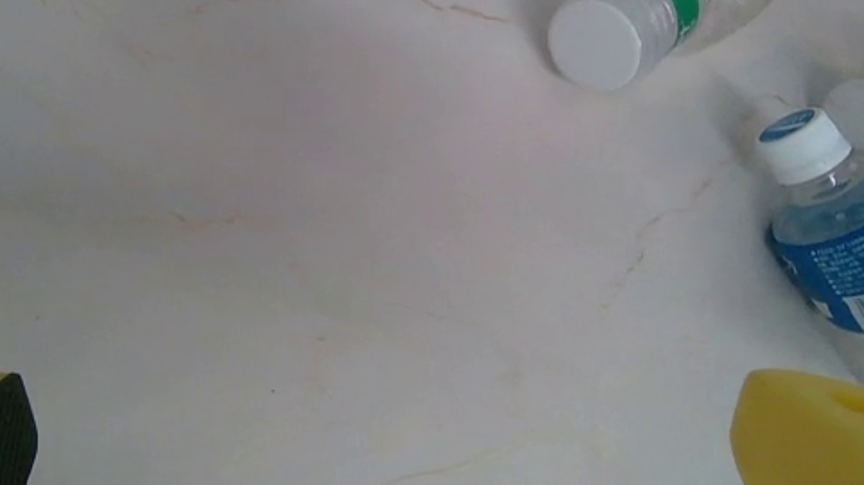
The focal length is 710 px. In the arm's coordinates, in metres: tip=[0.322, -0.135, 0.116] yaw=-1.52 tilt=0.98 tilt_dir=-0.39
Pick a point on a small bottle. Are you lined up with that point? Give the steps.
Small bottle: pixel (857, 225)
Going straight down, the gripper lands at: (166, 426)
Offset right in the picture: about 0.255 m
Offset up in the picture: about 0.074 m
Picture right, in the arm's axes = (cos(yaw), sin(yaw)) = (cos(-1.52), sin(-1.52)) = (0.051, -0.999)
Picture up, in the arm's axes = (-sin(yaw), cos(yaw)) = (0.999, 0.051)
Move = offset right * picture right + offset up * picture up = 0.255 * (0.051, -0.999) + 0.074 * (0.999, 0.051) = (0.087, -0.251) m
New position = tip + move = (0.322, -0.135) + (0.087, -0.251) = (0.409, -0.386) m
Length of the move = sqrt(0.087^2 + (-0.251)^2) = 0.266 m
Lined up (within 0.02 m)? 0.266 >= 0.02, so no
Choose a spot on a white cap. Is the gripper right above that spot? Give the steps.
White cap: pixel (802, 146)
Going straight down, the gripper lands at: (166, 426)
Offset right in the picture: about 0.240 m
Offset up in the picture: about 0.107 m
Picture right, in the arm's axes = (cos(yaw), sin(yaw)) = (cos(-1.52), sin(-1.52)) = (0.051, -0.999)
Picture up, in the arm's axes = (-sin(yaw), cos(yaw)) = (0.999, 0.051)
Move = offset right * picture right + offset up * picture up = 0.240 * (0.051, -0.999) + 0.107 * (0.999, 0.051) = (0.119, -0.234) m
New position = tip + move = (0.322, -0.135) + (0.119, -0.234) = (0.441, -0.369) m
Length of the move = sqrt(0.119^2 + (-0.234)^2) = 0.263 m
Lined up (within 0.02 m)? 0.263 >= 0.02, so no
